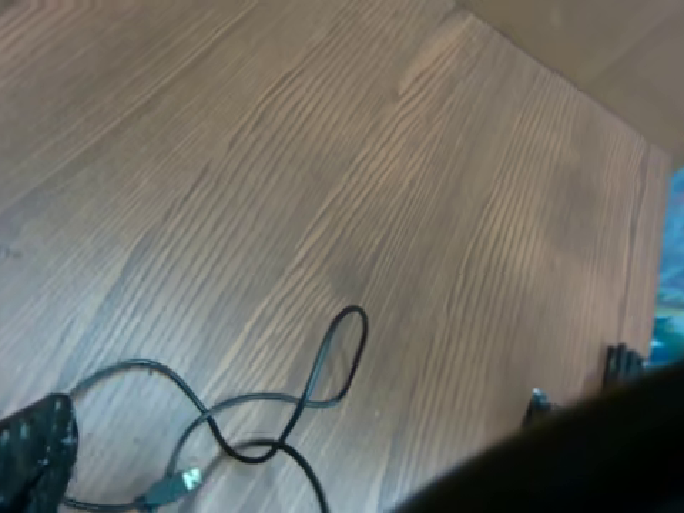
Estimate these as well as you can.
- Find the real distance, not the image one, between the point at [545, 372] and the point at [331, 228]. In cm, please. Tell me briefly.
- A string stretched from the point at [545, 372] to the point at [331, 228] would measure 27.6 cm.
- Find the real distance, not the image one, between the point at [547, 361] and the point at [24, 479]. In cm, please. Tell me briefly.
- A string stretched from the point at [547, 361] to the point at [24, 479] would measure 52.8 cm.
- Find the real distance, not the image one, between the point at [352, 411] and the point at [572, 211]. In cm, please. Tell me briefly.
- A string stretched from the point at [352, 411] to the point at [572, 211] would measure 41.7 cm.
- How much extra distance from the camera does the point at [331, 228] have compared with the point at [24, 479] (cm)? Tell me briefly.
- Depth-wise, the point at [331, 228] exceeds the point at [24, 479] by 40.2 cm.
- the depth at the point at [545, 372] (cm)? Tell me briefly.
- From where the picture was taken, the point at [545, 372] is about 51.1 cm away.
